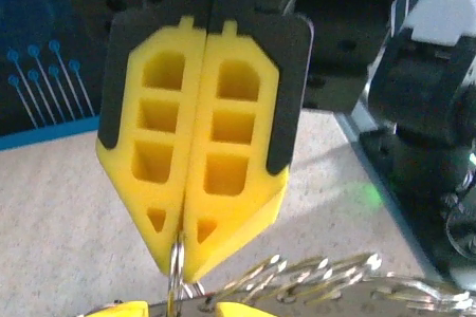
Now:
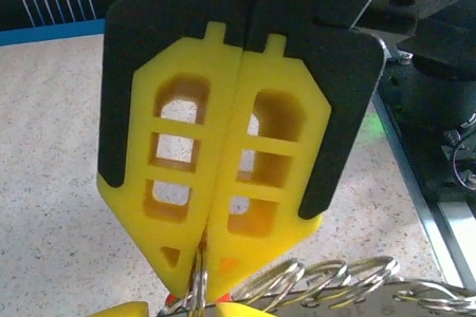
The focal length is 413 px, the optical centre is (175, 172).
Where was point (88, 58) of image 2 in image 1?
[89, 155]
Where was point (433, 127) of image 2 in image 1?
[429, 193]
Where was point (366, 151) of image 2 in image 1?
[367, 223]
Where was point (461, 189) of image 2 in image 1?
[467, 254]
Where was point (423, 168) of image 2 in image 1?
[427, 236]
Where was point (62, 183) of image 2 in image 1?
[71, 283]
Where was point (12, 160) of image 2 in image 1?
[20, 263]
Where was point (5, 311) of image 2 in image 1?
out of view
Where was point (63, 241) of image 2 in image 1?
out of view
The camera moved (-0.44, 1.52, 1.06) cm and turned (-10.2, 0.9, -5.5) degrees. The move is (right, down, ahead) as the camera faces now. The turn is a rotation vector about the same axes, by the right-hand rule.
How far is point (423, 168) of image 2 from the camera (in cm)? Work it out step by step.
In image 1: (427, 236)
Lens distortion: small
Without the rotation = (427, 236) rotated by (10.2, -0.9, 5.5) degrees = (411, 185)
Shift in y = 185 − 168 = 17 px
Pixels from centre = 185 − 172 = 13 px
Depth = (focal length × move down − pixels from centre × move ahead) / shift = (413 × 1.52 − 13 × 1.06) / 17 = (627.76 − 13.78) / 17 = 613.98 / 17 = 36.1 cm
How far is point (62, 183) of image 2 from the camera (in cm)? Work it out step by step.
In image 1: (71, 283)
Lens distortion: small
Without the rotation = (71, 283) rotated by (10.2, -0.9, 5.5) degrees = (61, 197)
Shift in y = 197 − 183 = 14 px
Pixels from centre = 197 − 172 = 25 px
Depth = (focal length × move down − pixels from centre × move ahead) / shift = (413 × 1.52 − 25 × 1.06) / 14 = (627.76 − 26.5) / 14 = 601.26 / 14 = 42.9 cm
